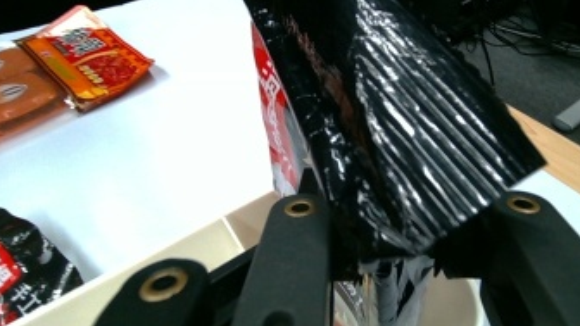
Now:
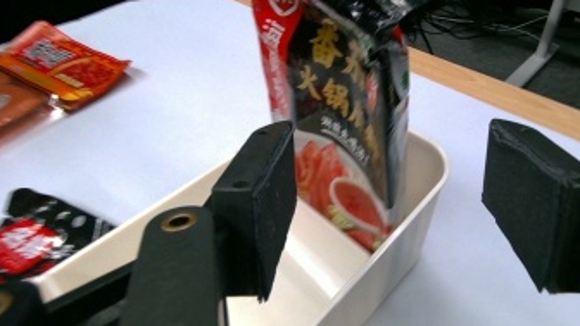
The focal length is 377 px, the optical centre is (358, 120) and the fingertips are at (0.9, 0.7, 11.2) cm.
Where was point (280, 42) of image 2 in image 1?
[277, 98]
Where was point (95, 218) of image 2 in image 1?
[67, 261]
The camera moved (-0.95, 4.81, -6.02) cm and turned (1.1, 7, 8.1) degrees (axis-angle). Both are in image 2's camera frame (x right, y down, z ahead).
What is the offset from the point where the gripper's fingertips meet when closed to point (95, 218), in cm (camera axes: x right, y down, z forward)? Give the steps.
Match in image 1: (67, 261)
Lens distortion: small
With the camera's turn undone = (67, 261) rotated by (-1.1, -7, -8.1) degrees = (10, 333)
Disparity in y = 333 - 218 = 115 px
Pixels from centre = 333 - 120 = 213 px
Depth = (focal length · move down - pixels from centre · move ahead) / disparity = (377 · 4.81 - 213 · (-6.02)) / 115 = (1813.37 - (-1282.26)) / 115 = 3095.63 / 115 = 26.9 cm
Right of the camera ≈ -19.0 cm
Down from the camera ≈ 7.1 cm
From the fingertips = (right, down, depth) - fingertips = (-19.0, 7.1, 26.9) - (0.9, 0.7, 11.2) = (-19.9, 6.4, 15.7) cm
Would closing now pinch that exact spot? no
